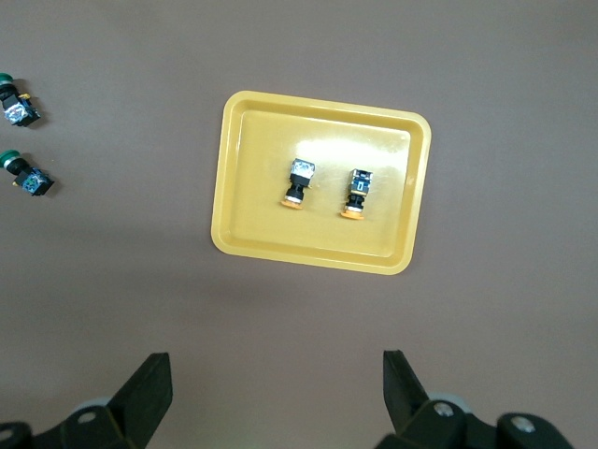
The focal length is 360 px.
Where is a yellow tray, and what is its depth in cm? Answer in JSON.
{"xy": [271, 130], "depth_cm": 60.2}
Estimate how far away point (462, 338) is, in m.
0.631
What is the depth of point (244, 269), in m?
0.628
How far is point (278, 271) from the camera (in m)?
0.626
